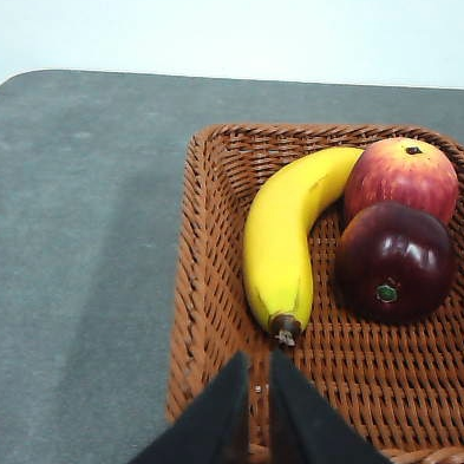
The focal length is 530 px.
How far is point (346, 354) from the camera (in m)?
0.276
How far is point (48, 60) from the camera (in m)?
0.687
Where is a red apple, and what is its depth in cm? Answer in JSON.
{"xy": [406, 171], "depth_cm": 31.9}
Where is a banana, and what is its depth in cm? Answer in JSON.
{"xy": [286, 208], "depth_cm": 32.0}
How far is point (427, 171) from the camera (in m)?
0.321
